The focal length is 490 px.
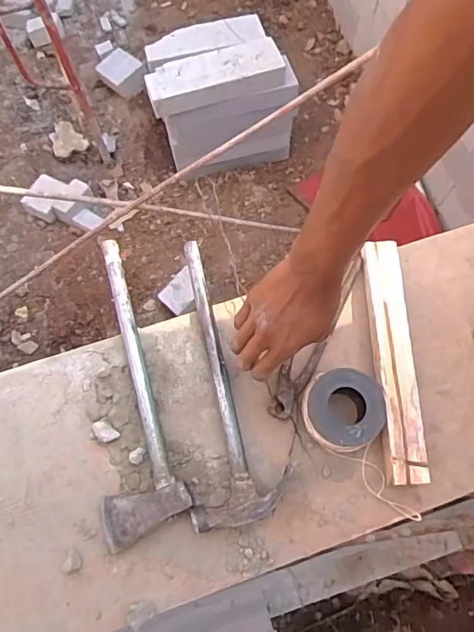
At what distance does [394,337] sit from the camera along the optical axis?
1.937 ft

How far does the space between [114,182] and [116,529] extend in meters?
2.43

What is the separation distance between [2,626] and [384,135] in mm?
585

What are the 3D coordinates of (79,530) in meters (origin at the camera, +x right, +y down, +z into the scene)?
(-0.170, 0.232, 0.534)

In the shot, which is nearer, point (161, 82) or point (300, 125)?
point (161, 82)

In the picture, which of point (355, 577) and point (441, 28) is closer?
point (441, 28)

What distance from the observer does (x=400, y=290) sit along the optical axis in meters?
0.61

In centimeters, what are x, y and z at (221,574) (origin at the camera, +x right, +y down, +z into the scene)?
(-1.6, 27.5, 52.5)

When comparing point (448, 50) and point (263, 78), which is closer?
point (448, 50)

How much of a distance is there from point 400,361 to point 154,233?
6.657 ft

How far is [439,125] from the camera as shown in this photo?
0.29 m

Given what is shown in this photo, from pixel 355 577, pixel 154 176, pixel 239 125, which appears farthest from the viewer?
pixel 154 176

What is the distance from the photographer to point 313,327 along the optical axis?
49.0 centimetres

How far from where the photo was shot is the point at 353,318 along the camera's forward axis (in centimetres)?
60.8

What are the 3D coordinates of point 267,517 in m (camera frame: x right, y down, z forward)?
(0.032, 0.213, 0.524)

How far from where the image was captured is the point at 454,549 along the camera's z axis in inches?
71.62

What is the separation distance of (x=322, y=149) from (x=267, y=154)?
346mm

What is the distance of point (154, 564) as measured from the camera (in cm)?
53.1

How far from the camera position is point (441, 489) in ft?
1.77

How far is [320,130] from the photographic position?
107.42 inches

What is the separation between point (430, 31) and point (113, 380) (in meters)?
0.47

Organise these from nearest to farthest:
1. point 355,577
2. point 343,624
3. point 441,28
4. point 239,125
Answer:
point 441,28, point 355,577, point 343,624, point 239,125

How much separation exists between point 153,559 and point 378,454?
0.893 ft
